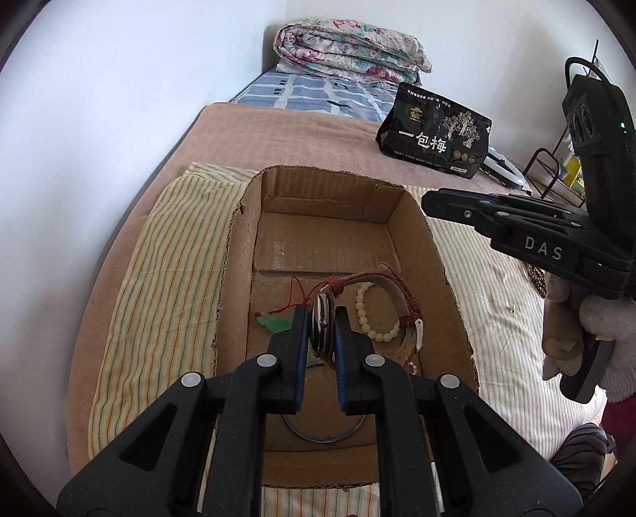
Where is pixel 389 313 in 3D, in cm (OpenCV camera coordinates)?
(6.8, 6.0, 22.3)

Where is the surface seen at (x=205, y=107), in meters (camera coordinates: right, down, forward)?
(-0.254, -0.322, 0.440)

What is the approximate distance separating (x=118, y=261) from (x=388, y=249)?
12.20 inches

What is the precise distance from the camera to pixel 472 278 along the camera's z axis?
27.3 centimetres

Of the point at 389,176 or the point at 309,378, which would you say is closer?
the point at 309,378

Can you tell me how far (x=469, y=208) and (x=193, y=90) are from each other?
52.5 centimetres

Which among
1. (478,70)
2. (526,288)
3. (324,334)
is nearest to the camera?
(324,334)

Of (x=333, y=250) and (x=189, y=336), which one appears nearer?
(x=189, y=336)

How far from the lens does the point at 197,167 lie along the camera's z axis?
313mm

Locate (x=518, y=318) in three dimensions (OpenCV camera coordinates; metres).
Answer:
(0.274, 0.093, 0.245)

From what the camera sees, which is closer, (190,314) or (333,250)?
(190,314)

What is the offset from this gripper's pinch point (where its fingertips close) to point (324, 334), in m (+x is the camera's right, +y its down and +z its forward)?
(0.003, 0.002, -0.027)

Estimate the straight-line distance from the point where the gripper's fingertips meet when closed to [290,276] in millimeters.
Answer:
104

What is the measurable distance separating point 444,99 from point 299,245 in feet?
1.32

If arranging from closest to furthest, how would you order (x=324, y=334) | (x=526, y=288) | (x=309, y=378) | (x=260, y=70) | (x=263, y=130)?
(x=324, y=334) < (x=309, y=378) < (x=526, y=288) < (x=263, y=130) < (x=260, y=70)

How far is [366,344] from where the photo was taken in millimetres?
89

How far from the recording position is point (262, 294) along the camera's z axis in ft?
0.70

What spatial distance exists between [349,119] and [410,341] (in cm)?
54.4

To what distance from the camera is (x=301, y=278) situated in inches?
9.09

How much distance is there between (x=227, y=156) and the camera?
1.152 ft

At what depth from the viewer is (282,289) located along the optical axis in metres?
0.22

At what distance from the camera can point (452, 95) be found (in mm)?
1324

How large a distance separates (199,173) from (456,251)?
372mm

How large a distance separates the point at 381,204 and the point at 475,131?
346 mm

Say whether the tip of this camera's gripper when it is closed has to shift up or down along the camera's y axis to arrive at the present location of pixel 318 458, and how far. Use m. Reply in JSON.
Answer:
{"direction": "down", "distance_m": 0.117}

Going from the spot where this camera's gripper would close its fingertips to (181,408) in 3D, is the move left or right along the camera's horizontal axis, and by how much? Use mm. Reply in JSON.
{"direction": "left", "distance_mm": 39}

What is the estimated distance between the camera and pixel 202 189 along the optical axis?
288 mm
